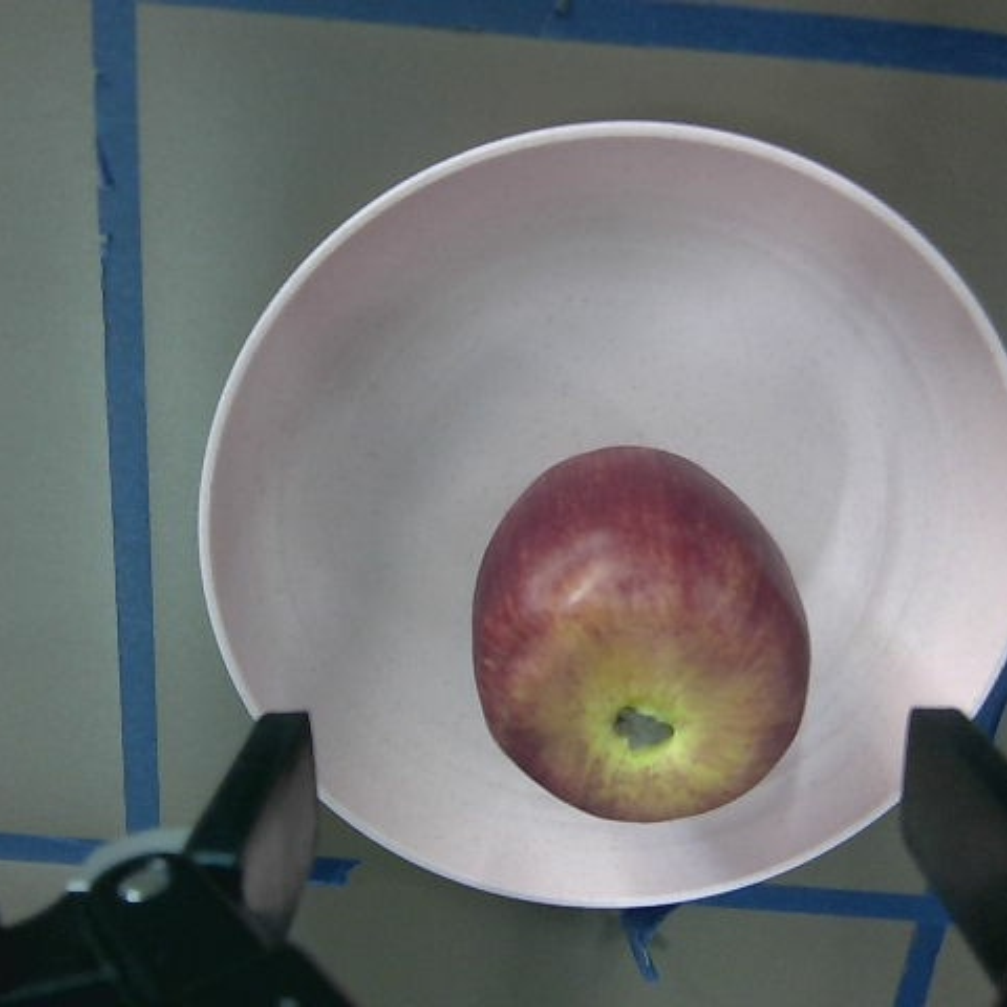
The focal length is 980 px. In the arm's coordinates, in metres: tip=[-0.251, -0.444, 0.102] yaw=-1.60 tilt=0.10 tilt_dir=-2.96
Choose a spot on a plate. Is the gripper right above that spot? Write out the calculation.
Plate: at (580, 315)
Where the gripper would land: (596, 664)
Offset right in the picture ≈ 0.000 m
Offset up in the picture ≈ 0.056 m
Picture right, in the arm's axes = (cos(yaw), sin(yaw)) = (cos(-1.60), sin(-1.60)) = (-0.029, -1.000)
Picture up, in the arm's axes = (-sin(yaw), cos(yaw)) = (1.000, -0.029)
Move = offset right × picture right + offset up × picture up = 0.000 × (-0.029, -1.000) + 0.056 × (1.000, -0.029) = (0.056, -0.002) m
Goal = tip + move = (-0.251, -0.444) + (0.056, -0.002) = (-0.195, -0.446) m
Distance to move = √(0.056² + (-0.002)²) = 0.056 m
Lined up (within 0.02 m)? 0.056 ≥ 0.02, so no
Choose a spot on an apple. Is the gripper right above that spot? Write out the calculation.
Apple: at (640, 659)
Where the gripper would land: (596, 664)
Offset right in the picture ≈ 0.008 m
Offset up in the picture ≈ 0.000 m
Picture right, in the arm's axes = (cos(yaw), sin(yaw)) = (cos(-1.60), sin(-1.60)) = (-0.029, -1.000)
Picture up, in the arm's axes = (-sin(yaw), cos(yaw)) = (1.000, -0.029)
Move = offset right × picture right + offset up × picture up = 0.008 × (-0.029, -1.000) + 0.000 × (1.000, -0.029) = (0.000, -0.008) m
Goal = tip + move = (-0.251, -0.444) + (0.000, -0.008) = (-0.251, -0.452) m
Distance to move = √(0.000² + (-0.008)²) = 0.008 m
Lined up (within 0.02 m)? 0.008 < 0.02, so yes
